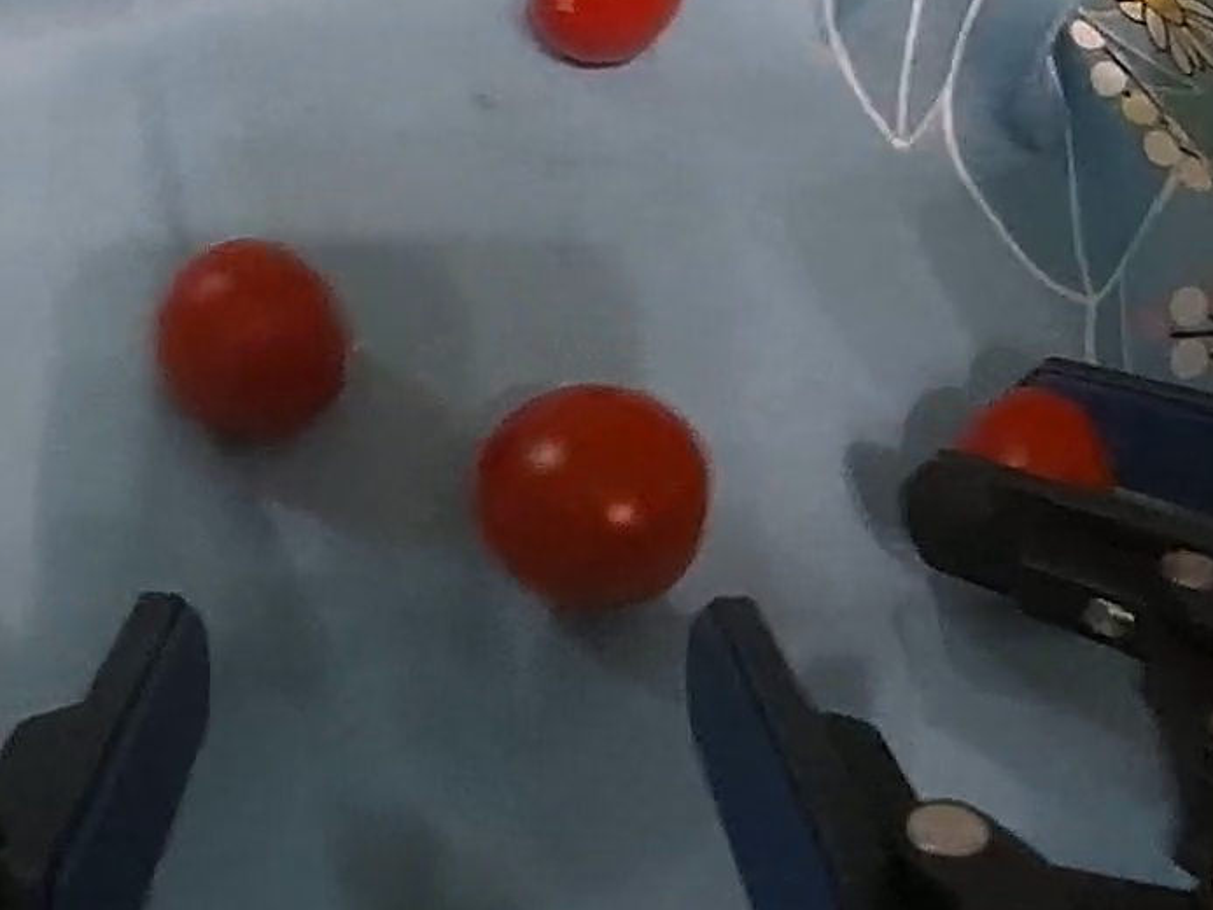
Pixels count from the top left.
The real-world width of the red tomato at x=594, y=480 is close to 1.2 inches.
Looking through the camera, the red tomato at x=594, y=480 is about 5.3 inches away.
